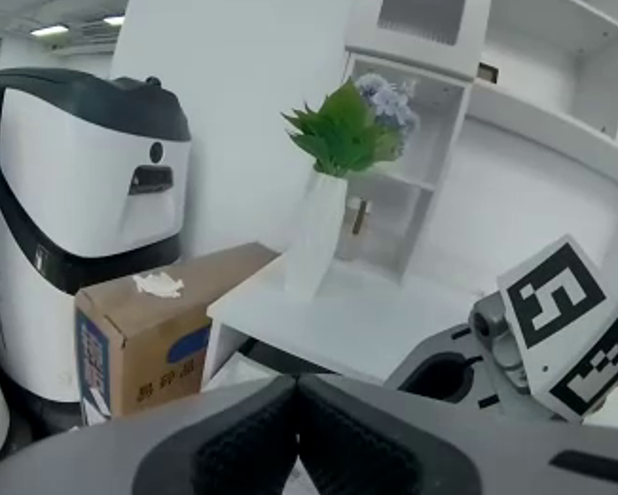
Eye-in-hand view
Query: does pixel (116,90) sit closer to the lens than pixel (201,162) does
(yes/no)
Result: Yes
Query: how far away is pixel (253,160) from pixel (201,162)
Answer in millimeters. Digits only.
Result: 207
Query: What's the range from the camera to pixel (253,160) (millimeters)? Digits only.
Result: 923
